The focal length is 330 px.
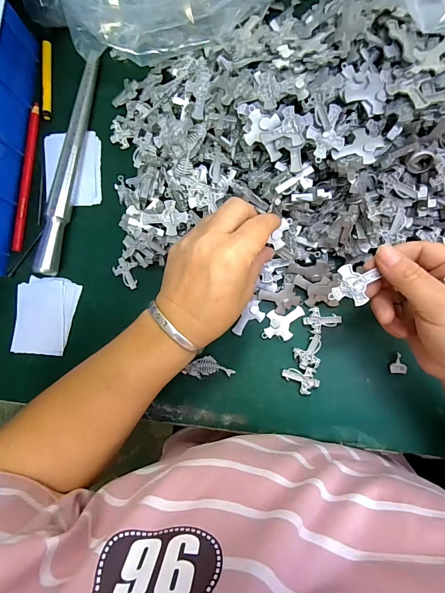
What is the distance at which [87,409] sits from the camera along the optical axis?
234 millimetres

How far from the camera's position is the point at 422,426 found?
11.90 inches

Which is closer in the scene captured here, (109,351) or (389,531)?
(389,531)

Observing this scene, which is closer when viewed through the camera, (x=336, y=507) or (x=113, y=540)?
(x=113, y=540)

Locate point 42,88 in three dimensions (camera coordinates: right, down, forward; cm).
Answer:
(-19.8, -22.8, 35.9)

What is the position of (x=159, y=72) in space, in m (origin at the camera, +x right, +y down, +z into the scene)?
(-0.067, -0.240, 0.349)

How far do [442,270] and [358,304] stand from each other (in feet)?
0.193

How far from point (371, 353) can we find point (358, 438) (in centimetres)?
8.0

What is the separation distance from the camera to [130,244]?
0.327m

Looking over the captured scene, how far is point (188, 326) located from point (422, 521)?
18.6 cm

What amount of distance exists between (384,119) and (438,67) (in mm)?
48

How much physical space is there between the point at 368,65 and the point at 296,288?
0.196 m

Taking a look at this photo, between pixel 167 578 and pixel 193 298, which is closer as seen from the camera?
pixel 167 578

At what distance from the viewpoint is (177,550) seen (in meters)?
0.155

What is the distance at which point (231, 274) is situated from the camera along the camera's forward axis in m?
0.228

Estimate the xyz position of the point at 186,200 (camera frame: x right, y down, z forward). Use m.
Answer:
(-0.034, -0.088, 0.301)

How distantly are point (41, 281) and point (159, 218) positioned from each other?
15.0 centimetres

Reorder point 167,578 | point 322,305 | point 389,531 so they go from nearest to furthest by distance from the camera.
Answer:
point 167,578 < point 389,531 < point 322,305

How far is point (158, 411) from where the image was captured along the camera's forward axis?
1.067 feet

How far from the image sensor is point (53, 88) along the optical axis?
0.363 meters

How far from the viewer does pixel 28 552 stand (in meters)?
0.147

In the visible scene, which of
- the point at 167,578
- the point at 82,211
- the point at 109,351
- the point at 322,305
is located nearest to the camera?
the point at 167,578

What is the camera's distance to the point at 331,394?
30.9 centimetres
